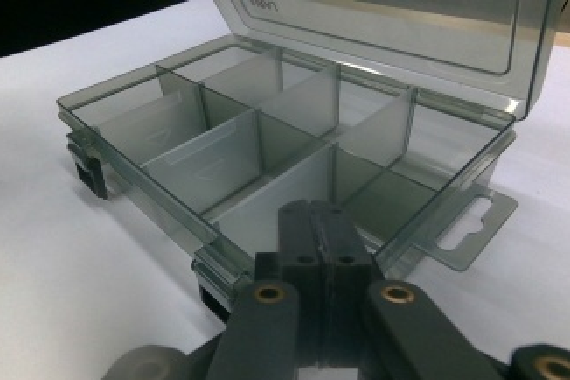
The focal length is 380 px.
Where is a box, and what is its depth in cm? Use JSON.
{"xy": [348, 105], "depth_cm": 22.5}
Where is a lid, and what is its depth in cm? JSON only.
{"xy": [465, 48], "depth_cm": 15.4}
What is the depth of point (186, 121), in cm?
21.9
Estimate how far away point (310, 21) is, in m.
0.21
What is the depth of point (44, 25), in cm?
64.6
